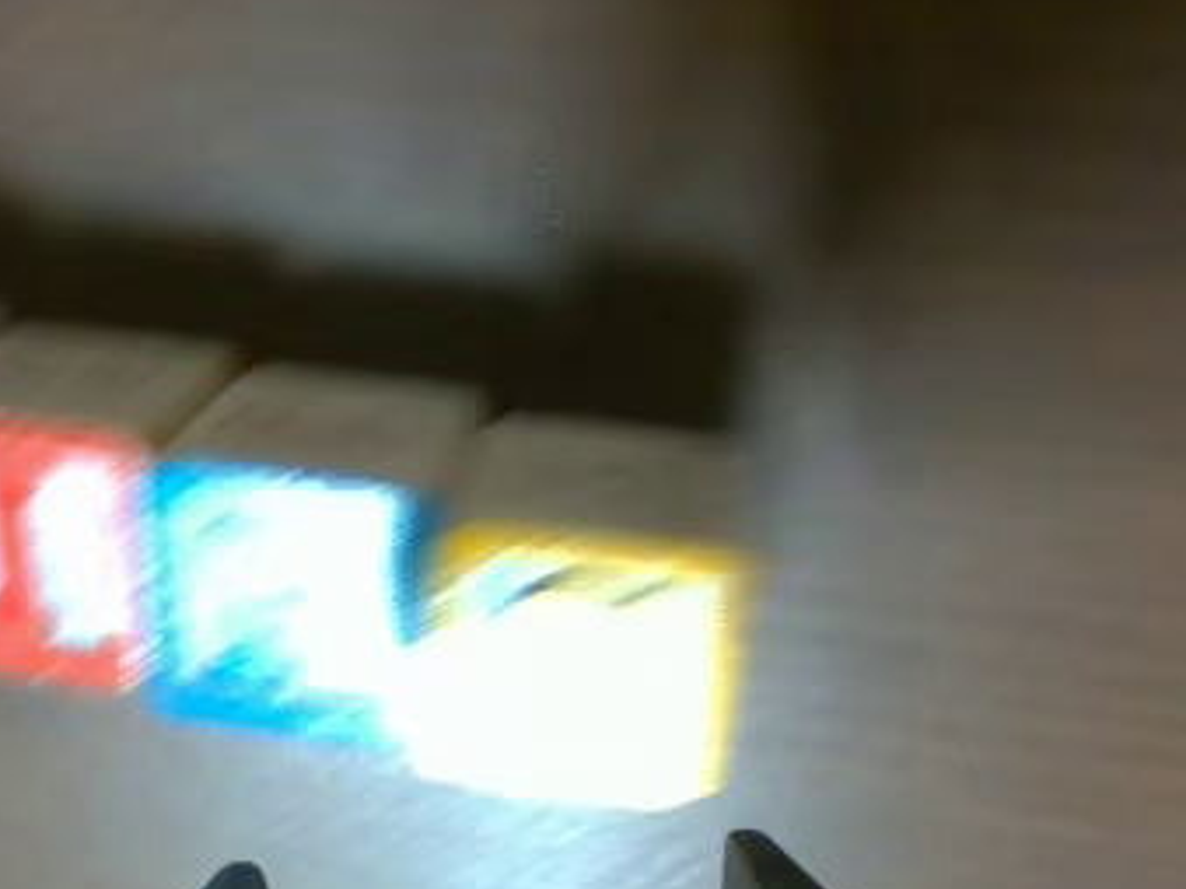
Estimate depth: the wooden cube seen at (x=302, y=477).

11.1 cm

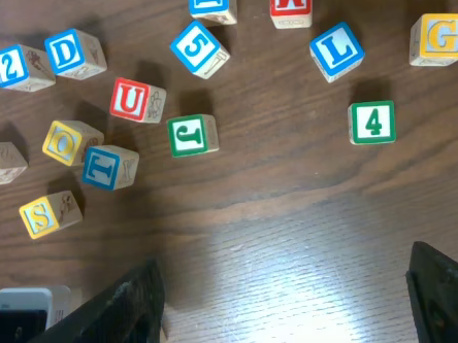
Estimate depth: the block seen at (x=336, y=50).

24.0 cm

